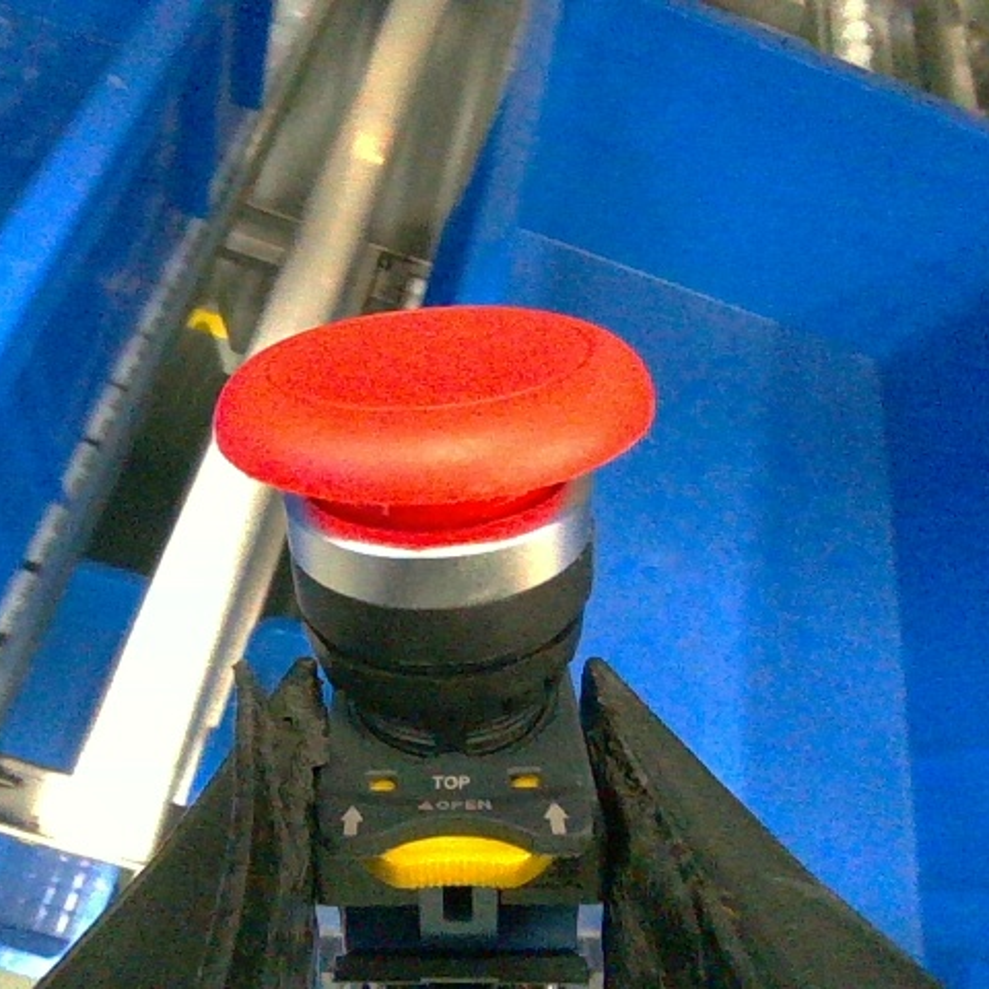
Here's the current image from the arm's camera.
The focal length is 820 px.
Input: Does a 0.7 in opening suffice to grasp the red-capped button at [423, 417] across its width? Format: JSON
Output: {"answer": false}
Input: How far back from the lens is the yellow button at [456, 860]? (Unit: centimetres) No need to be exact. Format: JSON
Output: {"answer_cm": 8}
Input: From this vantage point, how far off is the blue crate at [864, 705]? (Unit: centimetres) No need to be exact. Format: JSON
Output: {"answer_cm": 43}
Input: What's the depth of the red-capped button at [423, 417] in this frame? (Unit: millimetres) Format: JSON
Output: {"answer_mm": 67}
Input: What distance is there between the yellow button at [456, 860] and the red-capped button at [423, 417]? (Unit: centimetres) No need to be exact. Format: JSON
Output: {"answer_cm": 4}
